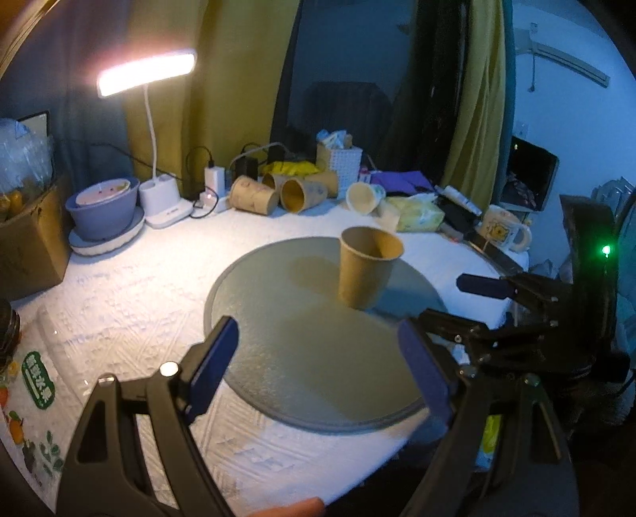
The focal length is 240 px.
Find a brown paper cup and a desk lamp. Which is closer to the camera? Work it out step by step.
Brown paper cup: pixel (374, 246), depth ≈ 29.7 cm
Desk lamp: pixel (164, 207), depth ≈ 42.0 cm
Comparison: 29.7 < 42.0
Closer to the camera: brown paper cup
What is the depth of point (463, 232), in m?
0.486
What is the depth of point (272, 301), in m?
0.285
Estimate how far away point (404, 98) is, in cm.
101.3
